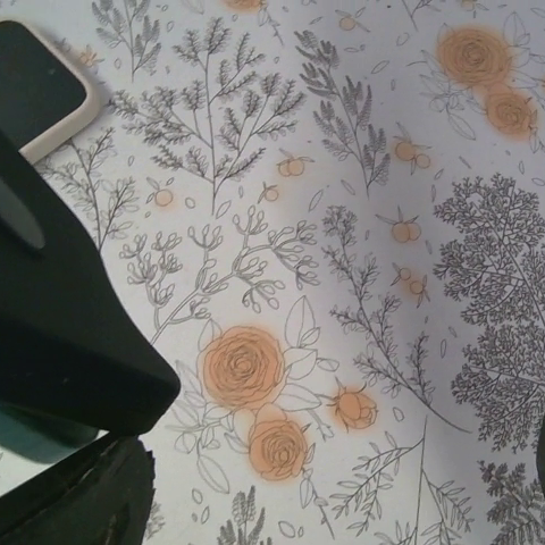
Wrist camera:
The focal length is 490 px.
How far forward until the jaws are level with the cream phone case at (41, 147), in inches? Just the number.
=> 6.8
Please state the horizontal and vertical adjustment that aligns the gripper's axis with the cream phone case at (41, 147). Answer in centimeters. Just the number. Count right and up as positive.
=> [-16.0, 2.6]
